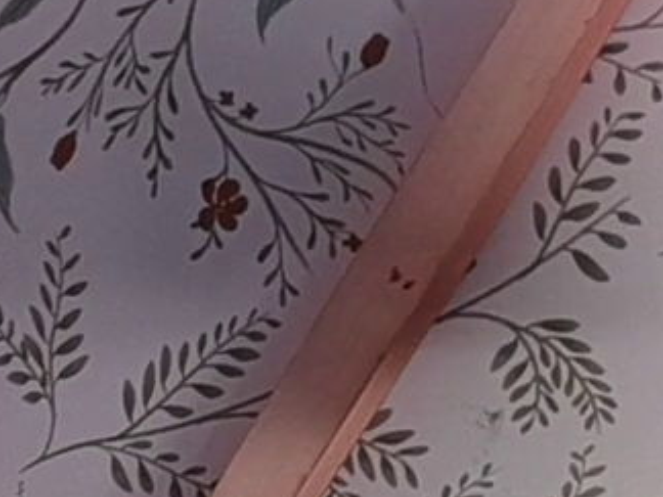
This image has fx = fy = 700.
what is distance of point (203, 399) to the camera Around 16.6cm
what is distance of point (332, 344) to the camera Around 13.9cm
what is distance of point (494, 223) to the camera Around 14.9cm
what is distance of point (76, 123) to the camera Around 17.4cm
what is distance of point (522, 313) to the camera Around 15.1cm
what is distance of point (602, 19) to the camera Around 13.4cm
